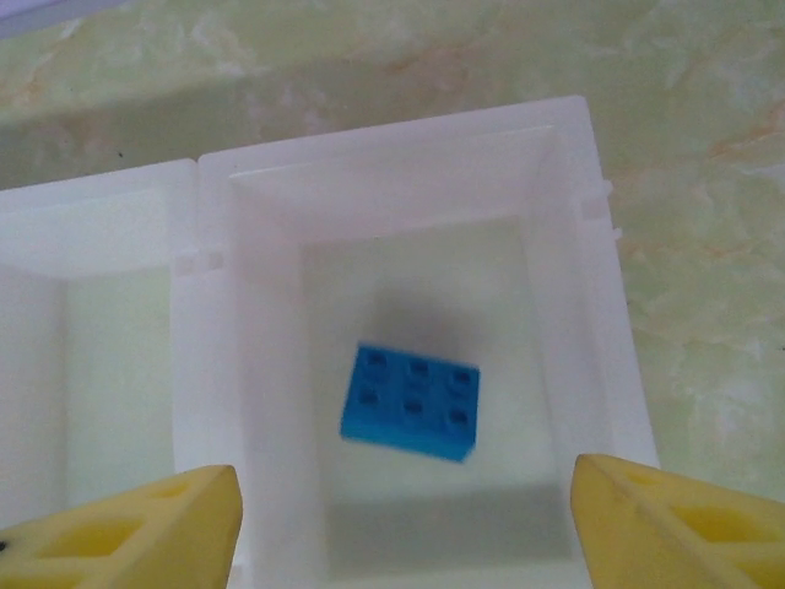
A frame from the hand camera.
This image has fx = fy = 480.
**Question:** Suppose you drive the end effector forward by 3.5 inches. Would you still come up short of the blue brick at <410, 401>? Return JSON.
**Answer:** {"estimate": false}

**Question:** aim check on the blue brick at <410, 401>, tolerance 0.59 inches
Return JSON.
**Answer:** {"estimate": false}

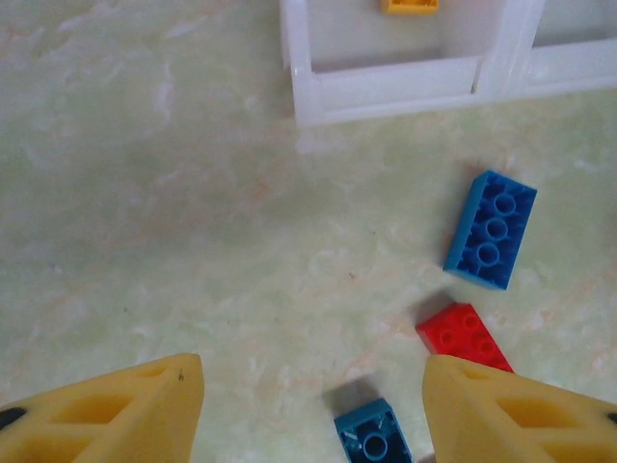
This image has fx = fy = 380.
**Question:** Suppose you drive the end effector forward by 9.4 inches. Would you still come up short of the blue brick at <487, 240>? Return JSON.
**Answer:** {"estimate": false}

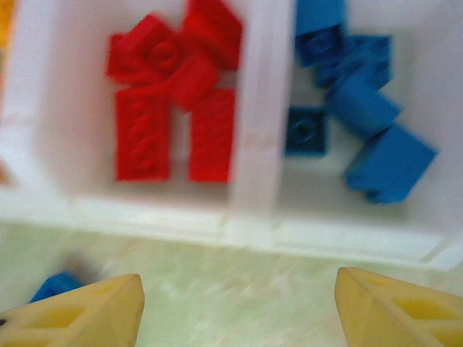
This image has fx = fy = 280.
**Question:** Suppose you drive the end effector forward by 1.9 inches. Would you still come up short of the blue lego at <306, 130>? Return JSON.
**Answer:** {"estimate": true}

